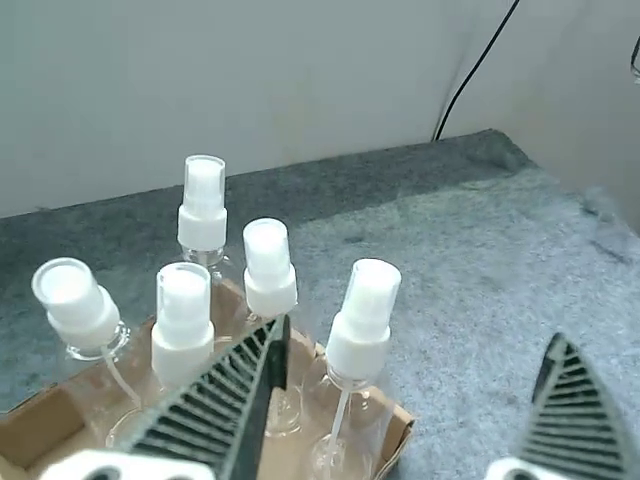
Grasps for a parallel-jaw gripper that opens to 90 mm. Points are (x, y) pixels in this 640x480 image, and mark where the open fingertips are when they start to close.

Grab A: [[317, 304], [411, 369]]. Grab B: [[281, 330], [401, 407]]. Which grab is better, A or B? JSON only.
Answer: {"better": "A", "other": "slips"}

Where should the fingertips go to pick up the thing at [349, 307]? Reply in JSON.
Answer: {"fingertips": [[304, 326], [418, 347]]}

